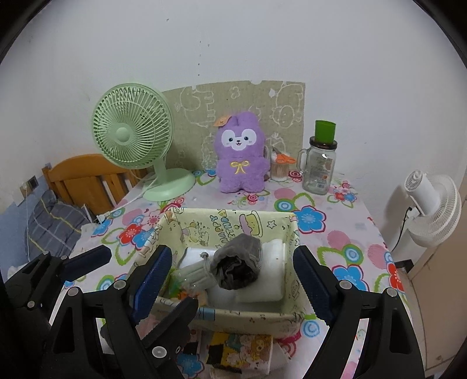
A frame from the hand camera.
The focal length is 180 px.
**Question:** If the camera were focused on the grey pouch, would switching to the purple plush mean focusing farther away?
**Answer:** yes

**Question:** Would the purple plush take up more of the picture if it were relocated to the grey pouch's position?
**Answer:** yes

